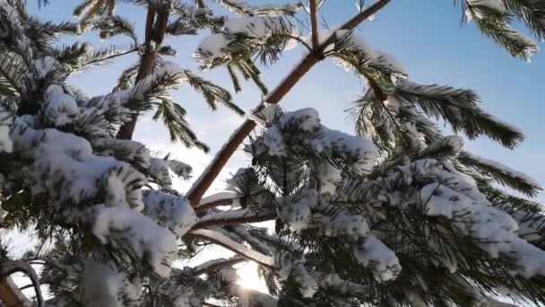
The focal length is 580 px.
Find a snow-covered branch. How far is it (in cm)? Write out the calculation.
Pixel: (234, 246)
Endpoints: (192, 231), (273, 264)
Size in the image = sqrt((273 - 192)^2 + (264 - 231)^2) = 87 px
Physical size: about 25.0 cm
Distance = focal length * physical size / size in the image = 580 * 25.0 / 87 = 166.7 cm
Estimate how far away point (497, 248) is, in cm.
96.8
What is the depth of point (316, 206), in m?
1.100
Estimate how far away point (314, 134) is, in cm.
101.4
